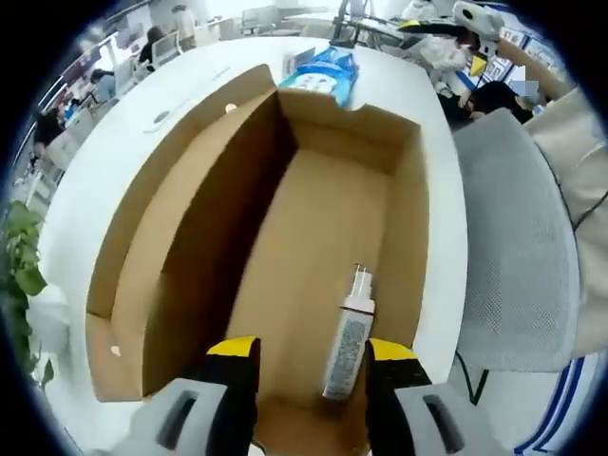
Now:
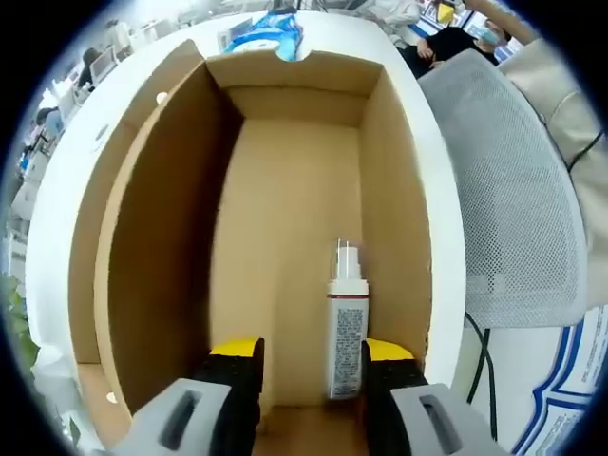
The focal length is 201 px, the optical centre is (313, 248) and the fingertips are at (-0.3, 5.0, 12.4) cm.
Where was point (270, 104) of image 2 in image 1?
[322, 140]
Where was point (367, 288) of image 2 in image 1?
[373, 307]
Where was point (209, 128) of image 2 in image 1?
[269, 150]
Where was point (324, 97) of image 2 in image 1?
[368, 144]
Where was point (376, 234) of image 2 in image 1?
[388, 267]
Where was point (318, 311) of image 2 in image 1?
[330, 318]
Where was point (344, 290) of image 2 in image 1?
[355, 305]
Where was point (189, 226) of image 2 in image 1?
[236, 232]
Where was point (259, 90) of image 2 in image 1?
[316, 126]
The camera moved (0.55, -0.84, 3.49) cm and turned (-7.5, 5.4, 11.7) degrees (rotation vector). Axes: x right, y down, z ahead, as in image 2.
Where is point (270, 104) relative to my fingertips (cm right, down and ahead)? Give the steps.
Match in image 1: (322, 140)
Lens distortion: too large to triangulate
Depth ≈ 15.8 cm
Right of the camera ≈ -4.3 cm
Down from the camera ≈ -14.2 cm
From the fingertips = (right, down, depth) - fingertips = (-4.3, -14.2, 15.8) - (-0.3, 5.0, 12.4) = (-4.0, -19.2, 3.4) cm
Between the fingers? no
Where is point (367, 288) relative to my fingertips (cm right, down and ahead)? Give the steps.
Match in image 1: (373, 307)
Lens distortion: too large to triangulate
Depth ≈ 13.3 cm
Right of the camera ≈ 3.7 cm
Down from the camera ≈ 2.8 cm
From the fingertips = (right, down, depth) - fingertips = (3.7, 2.8, 13.3) - (-0.3, 5.0, 12.4) = (4.0, -2.2, 0.9) cm
Between the fingers? no
